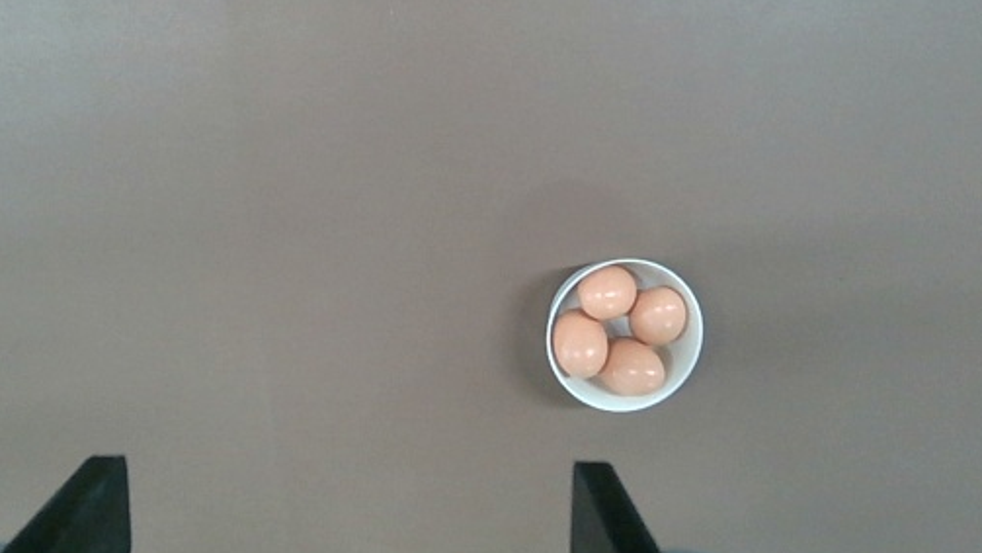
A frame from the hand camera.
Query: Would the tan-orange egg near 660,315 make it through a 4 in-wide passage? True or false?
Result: True.
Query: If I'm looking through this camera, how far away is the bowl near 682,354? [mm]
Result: It's roughly 569 mm from the lens.
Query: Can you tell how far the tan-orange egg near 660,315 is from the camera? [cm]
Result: It's about 56.1 cm away.
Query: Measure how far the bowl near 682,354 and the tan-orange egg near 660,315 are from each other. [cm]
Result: It's about 3.7 cm.
